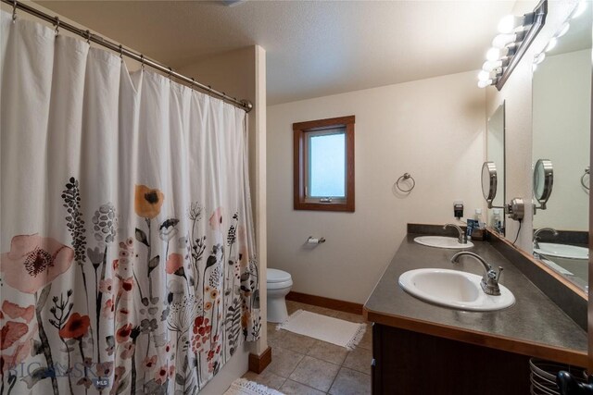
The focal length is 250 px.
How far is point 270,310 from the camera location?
91.1 inches

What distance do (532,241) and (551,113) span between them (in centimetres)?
58

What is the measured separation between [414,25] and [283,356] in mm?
2374

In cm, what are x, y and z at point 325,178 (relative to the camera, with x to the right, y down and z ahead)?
(32, -20, 270)

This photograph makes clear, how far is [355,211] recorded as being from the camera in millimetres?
2479

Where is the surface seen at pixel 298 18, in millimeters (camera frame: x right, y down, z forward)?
(13, -1030, 1421)

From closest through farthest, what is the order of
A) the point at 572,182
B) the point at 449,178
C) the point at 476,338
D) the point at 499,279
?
the point at 476,338
the point at 572,182
the point at 499,279
the point at 449,178

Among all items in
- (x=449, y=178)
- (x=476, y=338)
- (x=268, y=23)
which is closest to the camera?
(x=476, y=338)

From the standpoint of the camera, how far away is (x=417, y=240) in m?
1.98

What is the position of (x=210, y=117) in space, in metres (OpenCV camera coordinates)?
(-0.48, -0.44, 1.38)

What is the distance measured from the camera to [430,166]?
2.19 meters

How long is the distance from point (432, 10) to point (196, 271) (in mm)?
1885

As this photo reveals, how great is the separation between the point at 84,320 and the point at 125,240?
11.5 inches

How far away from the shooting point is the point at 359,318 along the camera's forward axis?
239 cm

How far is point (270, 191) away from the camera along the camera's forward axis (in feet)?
9.52

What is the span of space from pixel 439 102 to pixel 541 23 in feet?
3.60

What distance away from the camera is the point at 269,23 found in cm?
146

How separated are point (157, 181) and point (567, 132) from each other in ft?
5.32

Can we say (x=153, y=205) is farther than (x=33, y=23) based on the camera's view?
Yes

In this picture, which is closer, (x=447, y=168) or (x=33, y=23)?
(x=33, y=23)

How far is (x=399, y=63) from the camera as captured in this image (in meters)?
1.92

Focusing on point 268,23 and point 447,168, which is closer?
point 268,23

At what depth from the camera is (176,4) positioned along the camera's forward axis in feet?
4.27
